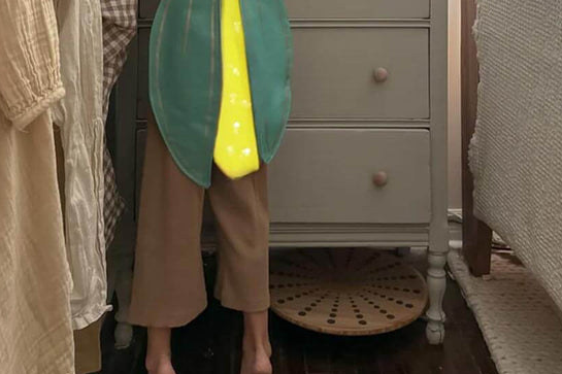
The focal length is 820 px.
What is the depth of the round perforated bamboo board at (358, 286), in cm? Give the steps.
Opposite edges: (269, 291), (428, 292)
True size: about 39.9 cm
Apparent size = sqrt((428 - 269)^2 + (292 - 291)^2) = 159 px
Depth = focal length * true size / apparent size = 820 * 39.9 / 159 = 205.8 cm
